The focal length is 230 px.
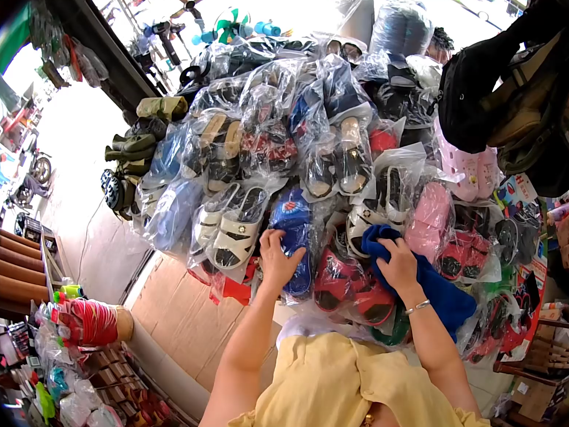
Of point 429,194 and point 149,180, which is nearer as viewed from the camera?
point 429,194

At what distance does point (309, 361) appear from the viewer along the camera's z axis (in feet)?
0.951

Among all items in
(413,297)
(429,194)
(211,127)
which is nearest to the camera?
(413,297)

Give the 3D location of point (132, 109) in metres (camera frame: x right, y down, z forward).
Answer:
(-0.769, -0.521, 0.847)

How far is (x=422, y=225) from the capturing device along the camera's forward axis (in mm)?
480

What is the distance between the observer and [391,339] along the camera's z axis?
0.431 m

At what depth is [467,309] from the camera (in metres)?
0.396

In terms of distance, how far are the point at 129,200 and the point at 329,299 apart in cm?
76.1

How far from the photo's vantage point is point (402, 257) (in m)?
0.414

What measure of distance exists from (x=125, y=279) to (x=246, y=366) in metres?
1.747

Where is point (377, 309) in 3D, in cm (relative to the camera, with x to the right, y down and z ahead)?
(21.1, 22.1, 45.2)

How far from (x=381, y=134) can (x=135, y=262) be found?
191.1cm

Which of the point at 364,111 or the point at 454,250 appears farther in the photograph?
the point at 364,111

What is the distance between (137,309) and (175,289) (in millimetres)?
435

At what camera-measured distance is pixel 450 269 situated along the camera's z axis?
0.420 meters

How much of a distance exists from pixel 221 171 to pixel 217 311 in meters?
1.056

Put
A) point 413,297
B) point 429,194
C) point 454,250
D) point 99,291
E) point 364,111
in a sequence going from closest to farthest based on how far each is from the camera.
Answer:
point 413,297 → point 454,250 → point 429,194 → point 364,111 → point 99,291

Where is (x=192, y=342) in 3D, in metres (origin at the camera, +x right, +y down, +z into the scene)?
(-0.633, 0.865, 1.249)

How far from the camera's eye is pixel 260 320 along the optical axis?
402 mm

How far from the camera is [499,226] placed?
0.437 metres

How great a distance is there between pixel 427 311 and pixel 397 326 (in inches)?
4.65

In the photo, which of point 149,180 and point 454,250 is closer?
point 454,250

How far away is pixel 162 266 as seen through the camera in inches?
59.61
